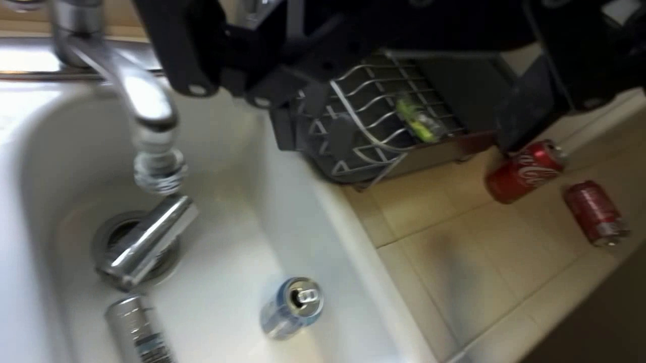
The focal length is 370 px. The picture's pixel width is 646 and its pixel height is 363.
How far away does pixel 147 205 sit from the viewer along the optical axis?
411 millimetres

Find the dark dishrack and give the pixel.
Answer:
(441, 154)
